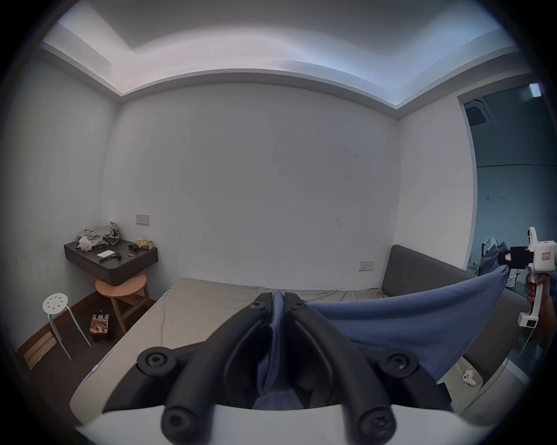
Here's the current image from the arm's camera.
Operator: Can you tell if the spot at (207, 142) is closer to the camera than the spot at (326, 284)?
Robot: yes
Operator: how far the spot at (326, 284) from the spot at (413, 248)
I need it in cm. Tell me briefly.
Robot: The estimated distance from the spot at (413, 248) to the spot at (326, 284) is 88 cm.
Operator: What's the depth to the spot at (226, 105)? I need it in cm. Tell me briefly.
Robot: The distance from the camera to the spot at (226, 105) is 117 cm.
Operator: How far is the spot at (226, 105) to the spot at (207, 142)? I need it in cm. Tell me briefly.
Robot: The real-world distance between the spot at (226, 105) and the spot at (207, 142) is approximately 39 cm.
